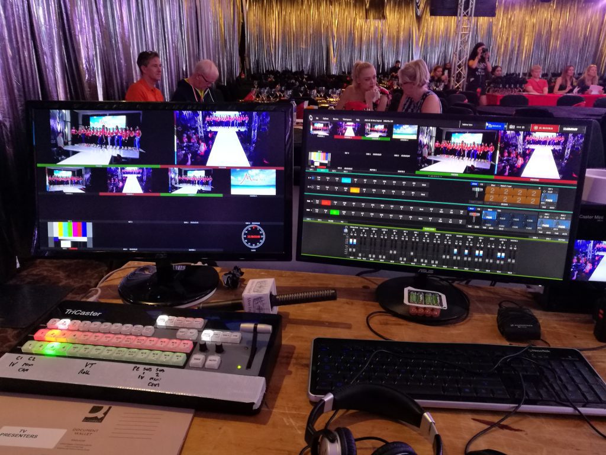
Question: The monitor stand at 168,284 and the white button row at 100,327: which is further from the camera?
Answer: the monitor stand

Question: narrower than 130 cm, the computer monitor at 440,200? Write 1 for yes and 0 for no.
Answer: 1

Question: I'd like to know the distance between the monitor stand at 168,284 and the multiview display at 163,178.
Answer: 23.5 cm

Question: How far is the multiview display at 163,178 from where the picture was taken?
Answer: 105.5 cm

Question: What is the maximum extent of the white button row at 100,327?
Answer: 18.6 cm

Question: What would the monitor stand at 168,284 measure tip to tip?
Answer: 21.5 cm

